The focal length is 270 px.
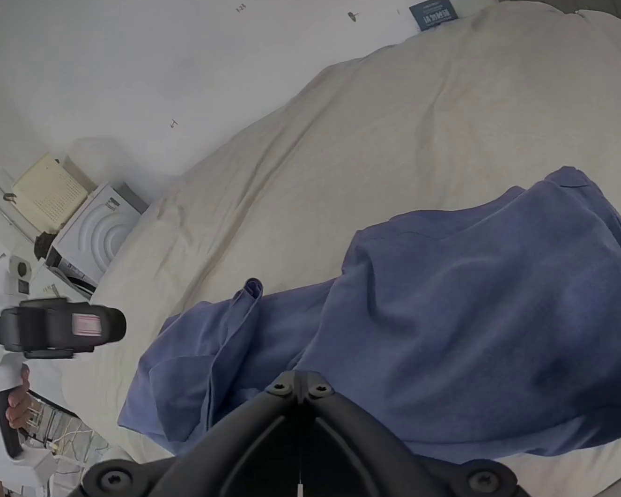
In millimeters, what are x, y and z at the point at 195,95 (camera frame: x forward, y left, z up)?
(1051, 532, 730)

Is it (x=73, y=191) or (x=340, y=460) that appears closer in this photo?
(x=340, y=460)

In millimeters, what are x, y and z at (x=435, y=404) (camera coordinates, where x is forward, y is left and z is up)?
(100, -58, -71)

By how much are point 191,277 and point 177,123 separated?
113.7 cm

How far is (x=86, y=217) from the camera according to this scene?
112.6cm

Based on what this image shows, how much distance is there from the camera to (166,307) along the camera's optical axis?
0.386m

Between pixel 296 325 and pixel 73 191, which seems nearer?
pixel 296 325

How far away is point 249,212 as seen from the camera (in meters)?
0.417

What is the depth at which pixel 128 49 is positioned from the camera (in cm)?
84.2

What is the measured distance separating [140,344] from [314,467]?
42.6 cm

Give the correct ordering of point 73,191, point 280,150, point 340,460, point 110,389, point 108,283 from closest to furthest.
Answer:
point 340,460
point 110,389
point 280,150
point 108,283
point 73,191

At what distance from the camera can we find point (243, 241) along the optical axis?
14.61 inches

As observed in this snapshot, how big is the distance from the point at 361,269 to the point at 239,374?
0.408 ft

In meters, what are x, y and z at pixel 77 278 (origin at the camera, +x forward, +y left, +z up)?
(1.062, 1.248, -0.155)

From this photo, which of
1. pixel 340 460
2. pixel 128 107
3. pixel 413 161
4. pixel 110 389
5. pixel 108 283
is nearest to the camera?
pixel 340 460

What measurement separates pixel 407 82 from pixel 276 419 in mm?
528

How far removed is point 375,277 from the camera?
0.166 m

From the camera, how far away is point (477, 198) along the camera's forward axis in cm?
19.3

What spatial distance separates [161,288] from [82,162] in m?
1.715

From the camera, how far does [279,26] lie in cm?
82.2

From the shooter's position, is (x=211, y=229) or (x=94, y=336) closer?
(x=94, y=336)

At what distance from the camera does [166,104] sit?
3.547 feet

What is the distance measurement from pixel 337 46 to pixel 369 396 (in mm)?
1162
